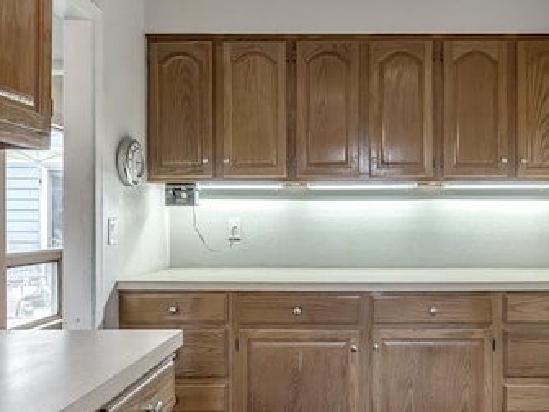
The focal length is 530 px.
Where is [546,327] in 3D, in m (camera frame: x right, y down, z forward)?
(1.28, 0.57, 2.32)

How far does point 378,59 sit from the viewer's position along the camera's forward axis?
278 centimetres

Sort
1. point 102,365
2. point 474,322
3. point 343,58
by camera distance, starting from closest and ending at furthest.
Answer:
1. point 102,365
2. point 474,322
3. point 343,58

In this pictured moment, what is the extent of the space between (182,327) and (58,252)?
4.57 feet

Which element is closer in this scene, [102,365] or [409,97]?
[102,365]

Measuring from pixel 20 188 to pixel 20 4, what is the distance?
2.55 meters

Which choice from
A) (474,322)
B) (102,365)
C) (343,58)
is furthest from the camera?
(343,58)

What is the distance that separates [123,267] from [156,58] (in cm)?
114

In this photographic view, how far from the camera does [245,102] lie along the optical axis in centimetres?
287

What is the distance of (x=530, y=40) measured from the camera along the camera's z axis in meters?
2.67

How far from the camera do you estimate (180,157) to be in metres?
2.92

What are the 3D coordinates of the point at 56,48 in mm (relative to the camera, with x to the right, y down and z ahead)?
(-1115, -817, 2942)

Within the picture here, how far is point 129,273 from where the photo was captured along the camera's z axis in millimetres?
2723

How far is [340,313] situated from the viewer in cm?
246

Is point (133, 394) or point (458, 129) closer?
point (133, 394)

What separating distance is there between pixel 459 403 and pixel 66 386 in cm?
194

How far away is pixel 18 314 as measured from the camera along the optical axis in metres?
3.30

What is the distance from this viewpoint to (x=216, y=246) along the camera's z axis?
3.17 meters

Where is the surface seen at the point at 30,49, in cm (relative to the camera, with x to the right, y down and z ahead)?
(-56, -36, 133)

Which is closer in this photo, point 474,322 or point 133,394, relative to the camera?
point 133,394

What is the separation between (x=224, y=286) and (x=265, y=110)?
3.17ft

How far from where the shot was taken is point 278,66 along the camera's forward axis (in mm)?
2857

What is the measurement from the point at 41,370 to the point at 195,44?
7.14ft
